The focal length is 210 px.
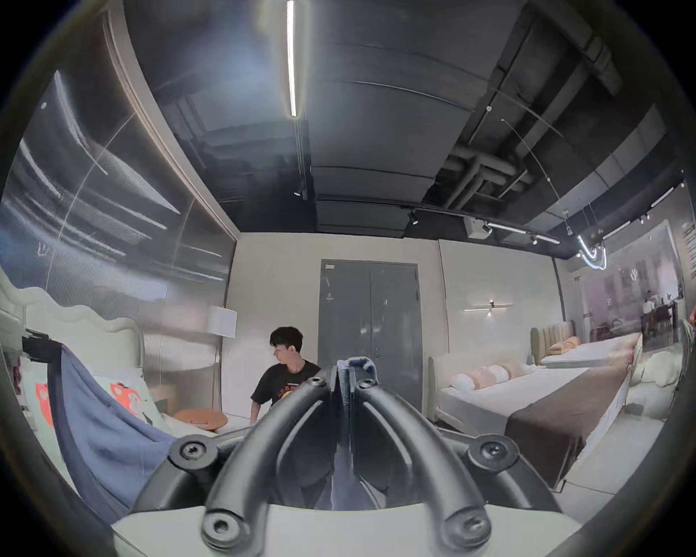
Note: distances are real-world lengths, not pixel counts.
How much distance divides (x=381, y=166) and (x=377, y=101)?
717 millimetres

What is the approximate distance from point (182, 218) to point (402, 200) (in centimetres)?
247.7

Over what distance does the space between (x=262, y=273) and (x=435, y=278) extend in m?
2.593

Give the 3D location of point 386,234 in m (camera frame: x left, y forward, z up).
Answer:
(-0.590, 3.095, 0.698)

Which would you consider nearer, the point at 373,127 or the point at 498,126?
the point at 373,127

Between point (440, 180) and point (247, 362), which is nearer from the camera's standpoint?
point (247, 362)

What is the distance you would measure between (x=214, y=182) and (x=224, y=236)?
1374 millimetres

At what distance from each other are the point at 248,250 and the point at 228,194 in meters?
1.367

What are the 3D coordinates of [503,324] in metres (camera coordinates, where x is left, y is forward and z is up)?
(-2.672, 2.834, -0.767)

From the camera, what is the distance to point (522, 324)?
2.843 m

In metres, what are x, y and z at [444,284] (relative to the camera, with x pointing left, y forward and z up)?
(-1.500, 2.979, -0.080)

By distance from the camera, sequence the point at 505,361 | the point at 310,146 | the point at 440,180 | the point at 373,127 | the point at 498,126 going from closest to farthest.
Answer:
the point at 373,127, the point at 310,146, the point at 498,126, the point at 505,361, the point at 440,180

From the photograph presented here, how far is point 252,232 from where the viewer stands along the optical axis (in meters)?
3.031

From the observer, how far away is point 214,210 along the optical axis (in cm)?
215.4

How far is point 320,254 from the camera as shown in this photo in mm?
2986

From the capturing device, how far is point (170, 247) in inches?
58.35

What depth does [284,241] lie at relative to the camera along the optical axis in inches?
118.40

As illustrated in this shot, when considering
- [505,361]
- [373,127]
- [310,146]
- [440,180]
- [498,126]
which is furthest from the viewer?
[440,180]

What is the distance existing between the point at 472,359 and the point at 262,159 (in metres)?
4.326

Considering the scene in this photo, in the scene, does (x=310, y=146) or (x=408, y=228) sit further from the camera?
(x=408, y=228)

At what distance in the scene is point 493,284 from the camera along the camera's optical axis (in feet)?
9.986

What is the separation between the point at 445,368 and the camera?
7.884ft

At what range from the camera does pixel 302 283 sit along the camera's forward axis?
2.833 m
